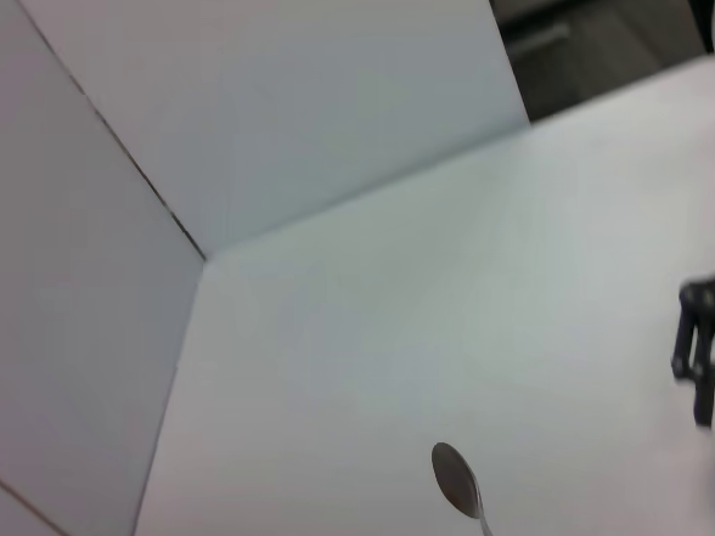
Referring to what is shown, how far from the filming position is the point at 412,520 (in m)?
0.469

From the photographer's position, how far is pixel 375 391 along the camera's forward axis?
0.565 meters

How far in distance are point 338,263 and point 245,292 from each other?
10.6 cm

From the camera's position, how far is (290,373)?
2.048ft

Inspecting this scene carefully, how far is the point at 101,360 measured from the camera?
23.70 inches

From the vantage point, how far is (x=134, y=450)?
1.981 ft

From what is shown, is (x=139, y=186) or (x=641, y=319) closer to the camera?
(x=641, y=319)

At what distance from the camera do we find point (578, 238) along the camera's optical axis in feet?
1.950

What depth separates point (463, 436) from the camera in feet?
1.640

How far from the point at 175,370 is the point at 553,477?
38.3 cm

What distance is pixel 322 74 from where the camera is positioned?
0.714 meters

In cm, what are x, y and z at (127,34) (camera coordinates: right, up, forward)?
(-21.0, 21.3, 68.0)

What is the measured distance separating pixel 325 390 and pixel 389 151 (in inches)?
11.35

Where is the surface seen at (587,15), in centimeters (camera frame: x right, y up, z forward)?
(58.8, 64.7, 192.1)

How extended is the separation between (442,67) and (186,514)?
462mm

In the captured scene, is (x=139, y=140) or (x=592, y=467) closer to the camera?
(x=592, y=467)

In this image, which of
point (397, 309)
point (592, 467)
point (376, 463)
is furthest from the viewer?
point (397, 309)

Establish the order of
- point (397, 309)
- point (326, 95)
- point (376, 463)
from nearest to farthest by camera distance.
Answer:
point (376, 463), point (397, 309), point (326, 95)

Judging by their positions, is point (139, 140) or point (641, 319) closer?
point (641, 319)

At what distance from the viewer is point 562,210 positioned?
0.628 meters

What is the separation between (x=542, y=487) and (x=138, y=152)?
0.516 metres

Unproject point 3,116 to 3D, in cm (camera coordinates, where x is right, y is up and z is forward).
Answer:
(-27.9, 12.0, 58.7)

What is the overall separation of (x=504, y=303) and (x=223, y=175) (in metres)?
0.345
